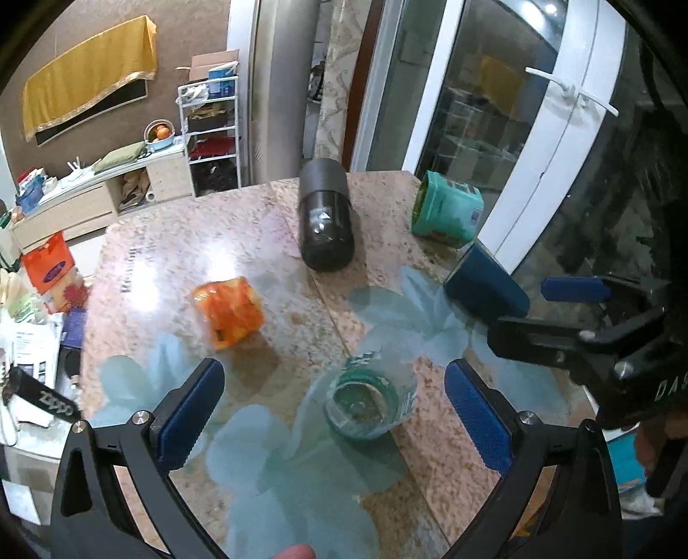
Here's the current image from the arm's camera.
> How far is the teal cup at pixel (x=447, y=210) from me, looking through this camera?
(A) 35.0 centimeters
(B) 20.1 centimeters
A
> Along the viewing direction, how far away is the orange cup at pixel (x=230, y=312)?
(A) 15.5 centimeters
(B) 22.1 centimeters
B
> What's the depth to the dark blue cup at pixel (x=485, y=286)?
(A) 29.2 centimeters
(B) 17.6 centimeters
A
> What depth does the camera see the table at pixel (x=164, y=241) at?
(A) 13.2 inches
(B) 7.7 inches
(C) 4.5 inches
A
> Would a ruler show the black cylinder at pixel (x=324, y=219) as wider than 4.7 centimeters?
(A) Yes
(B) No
A
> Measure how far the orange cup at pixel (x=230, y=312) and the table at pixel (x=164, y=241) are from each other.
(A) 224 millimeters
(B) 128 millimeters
A
